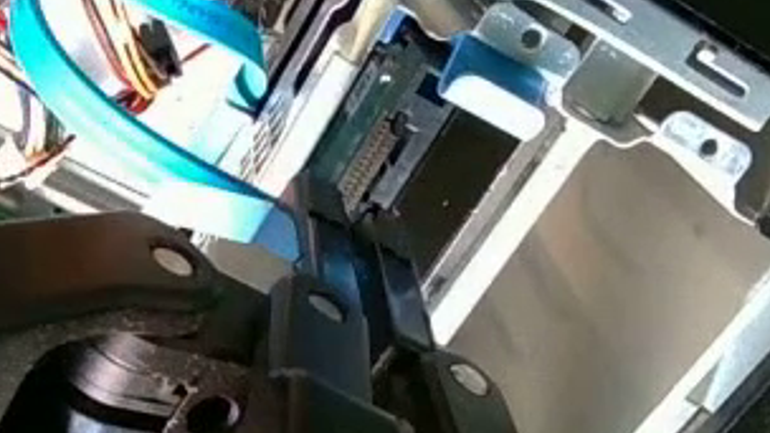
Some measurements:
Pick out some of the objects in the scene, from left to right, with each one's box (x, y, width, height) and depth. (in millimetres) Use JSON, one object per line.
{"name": "black cable connector", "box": [137, 18, 45, 66], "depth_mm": 259}
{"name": "green circuit board", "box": [309, 41, 122, 169], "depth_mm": 169}

